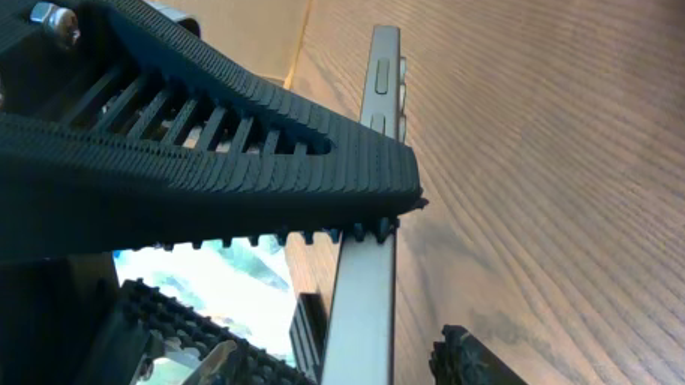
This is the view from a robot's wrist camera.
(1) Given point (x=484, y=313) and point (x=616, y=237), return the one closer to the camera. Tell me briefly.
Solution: Point (x=616, y=237) is closer to the camera.
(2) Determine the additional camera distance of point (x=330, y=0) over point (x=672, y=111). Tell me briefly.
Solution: Around 44.7 centimetres deeper.
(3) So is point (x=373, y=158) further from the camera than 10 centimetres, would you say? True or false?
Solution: False.
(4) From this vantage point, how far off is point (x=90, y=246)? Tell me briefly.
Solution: Its depth is about 5.3 centimetres.
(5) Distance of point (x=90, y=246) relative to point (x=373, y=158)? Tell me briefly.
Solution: They're about 4.0 centimetres apart.
